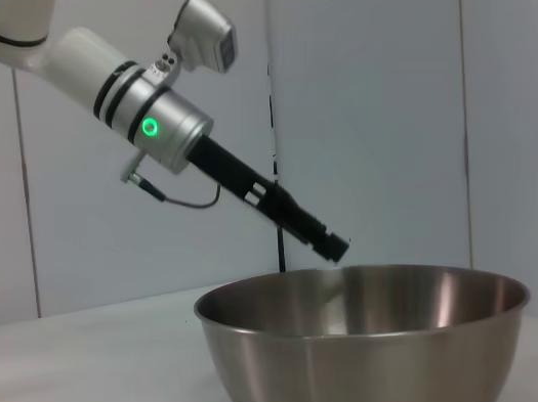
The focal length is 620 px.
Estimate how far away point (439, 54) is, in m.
0.73
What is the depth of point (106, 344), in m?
0.68
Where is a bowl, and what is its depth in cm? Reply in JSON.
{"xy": [355, 363], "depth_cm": 32.3}
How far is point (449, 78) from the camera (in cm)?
72.2
